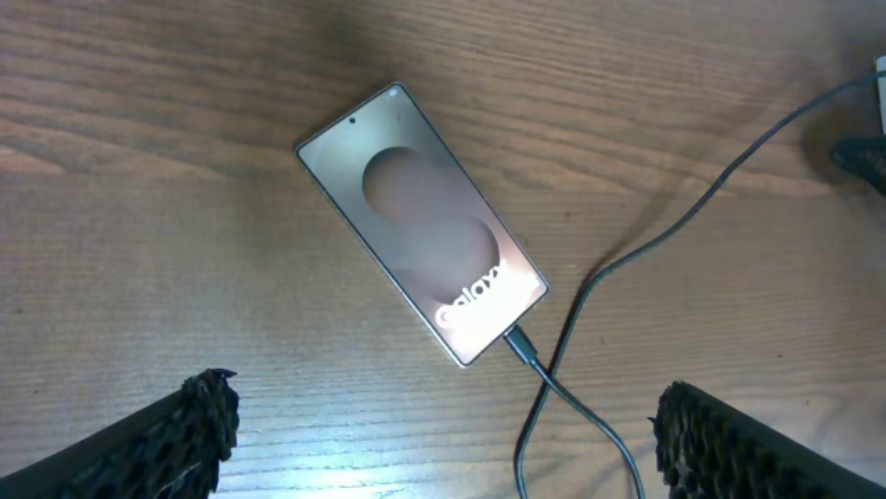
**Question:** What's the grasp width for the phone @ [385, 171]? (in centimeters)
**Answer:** 7.7

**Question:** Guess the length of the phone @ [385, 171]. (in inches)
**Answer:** 6.3

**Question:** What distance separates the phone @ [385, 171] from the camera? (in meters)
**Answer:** 0.265

